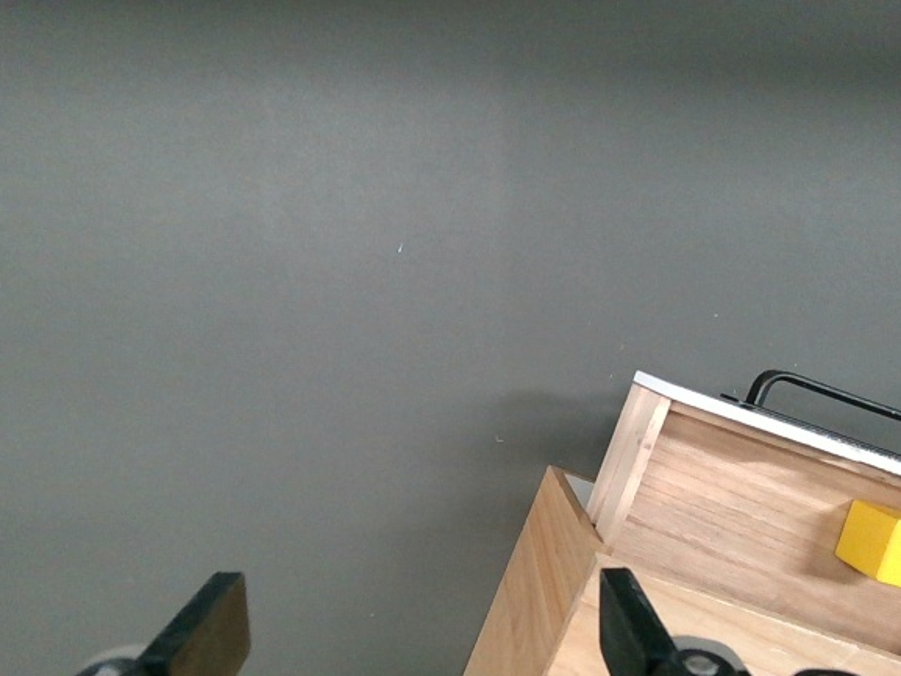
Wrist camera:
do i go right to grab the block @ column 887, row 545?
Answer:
Yes
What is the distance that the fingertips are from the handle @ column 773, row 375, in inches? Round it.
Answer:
16 in in a straight line.
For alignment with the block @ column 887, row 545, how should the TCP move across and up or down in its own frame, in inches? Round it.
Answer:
The gripper should go 13 in right and 3 in down.
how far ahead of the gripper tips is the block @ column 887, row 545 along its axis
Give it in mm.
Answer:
Something like 280 mm.
